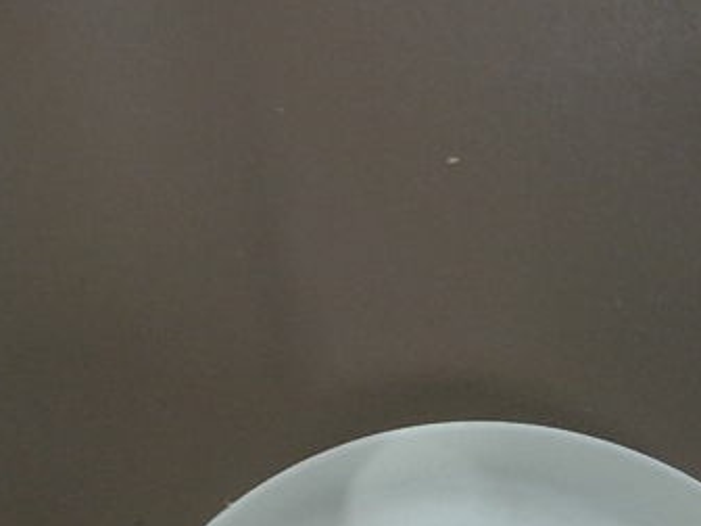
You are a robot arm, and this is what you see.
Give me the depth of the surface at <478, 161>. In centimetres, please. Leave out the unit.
23.0
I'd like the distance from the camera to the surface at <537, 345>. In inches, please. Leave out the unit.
8.7
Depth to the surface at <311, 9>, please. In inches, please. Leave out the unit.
9.4
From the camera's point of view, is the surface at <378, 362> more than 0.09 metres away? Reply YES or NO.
YES
